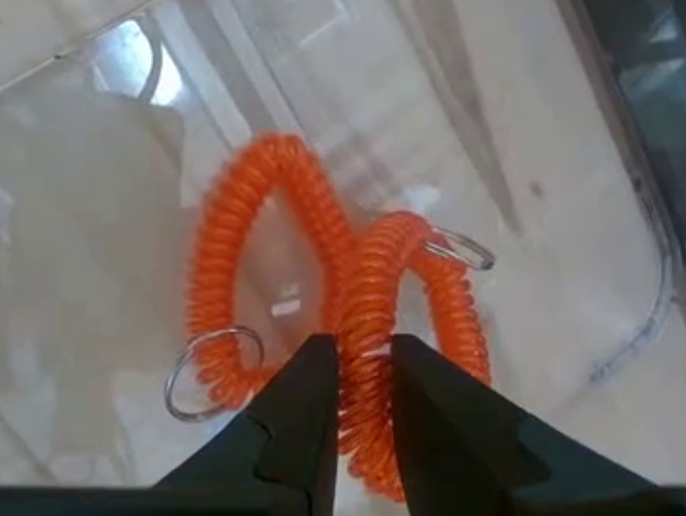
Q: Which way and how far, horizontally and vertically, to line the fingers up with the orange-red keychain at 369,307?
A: 0.1 cm to the right and 0.7 cm up should do it.
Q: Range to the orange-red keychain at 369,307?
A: Around 11.1 cm.
